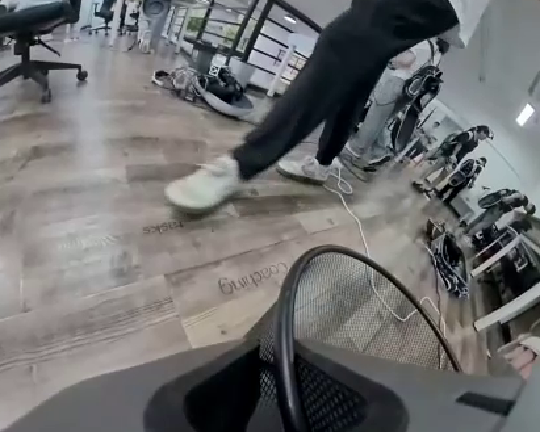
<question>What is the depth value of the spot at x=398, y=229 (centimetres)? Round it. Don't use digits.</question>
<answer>One hundred twenty centimetres</answer>
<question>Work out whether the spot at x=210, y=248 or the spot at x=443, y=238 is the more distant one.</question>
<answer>The spot at x=443, y=238</answer>
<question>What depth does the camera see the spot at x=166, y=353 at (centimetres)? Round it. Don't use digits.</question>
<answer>Twenty-eight centimetres</answer>
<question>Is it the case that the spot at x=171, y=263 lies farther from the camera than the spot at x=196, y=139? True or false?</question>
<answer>False</answer>
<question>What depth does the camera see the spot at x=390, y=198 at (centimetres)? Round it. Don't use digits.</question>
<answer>One hundred fifty-eight centimetres</answer>
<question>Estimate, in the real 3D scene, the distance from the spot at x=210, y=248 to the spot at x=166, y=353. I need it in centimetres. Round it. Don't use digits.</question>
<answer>Twenty-six centimetres</answer>
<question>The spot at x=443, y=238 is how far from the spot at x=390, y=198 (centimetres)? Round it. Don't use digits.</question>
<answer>Fifty-four centimetres</answer>
